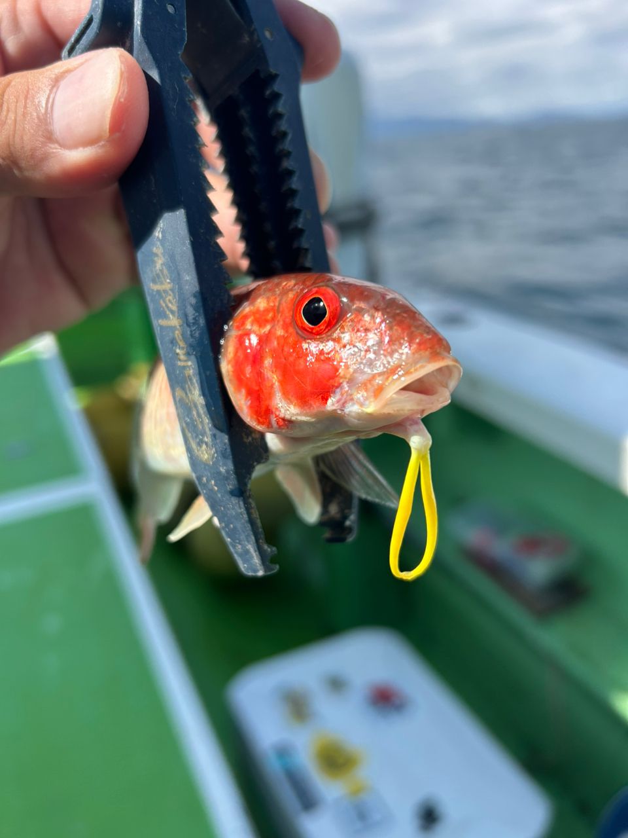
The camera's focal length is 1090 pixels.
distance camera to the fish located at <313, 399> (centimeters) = 19.4
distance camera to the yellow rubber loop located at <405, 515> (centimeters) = 18.9
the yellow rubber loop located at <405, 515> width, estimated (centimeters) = 0.7
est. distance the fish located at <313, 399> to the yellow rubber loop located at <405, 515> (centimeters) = 2.6
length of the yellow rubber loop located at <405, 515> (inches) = 0.9
